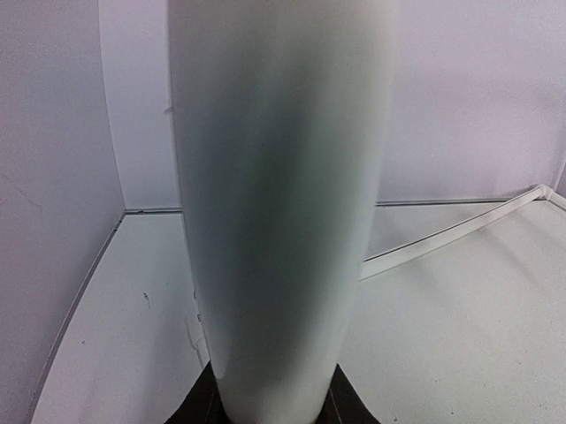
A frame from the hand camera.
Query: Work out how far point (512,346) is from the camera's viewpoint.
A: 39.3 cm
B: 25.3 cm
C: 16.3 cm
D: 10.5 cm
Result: B
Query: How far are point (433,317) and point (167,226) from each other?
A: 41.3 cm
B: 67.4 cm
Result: A
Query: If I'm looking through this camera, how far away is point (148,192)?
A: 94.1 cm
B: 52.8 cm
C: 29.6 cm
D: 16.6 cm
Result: B
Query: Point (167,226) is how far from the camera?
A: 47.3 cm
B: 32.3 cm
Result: A
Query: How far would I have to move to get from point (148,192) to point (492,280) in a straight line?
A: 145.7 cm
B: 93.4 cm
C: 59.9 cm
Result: C
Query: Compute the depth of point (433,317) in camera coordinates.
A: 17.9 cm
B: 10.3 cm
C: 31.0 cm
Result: C
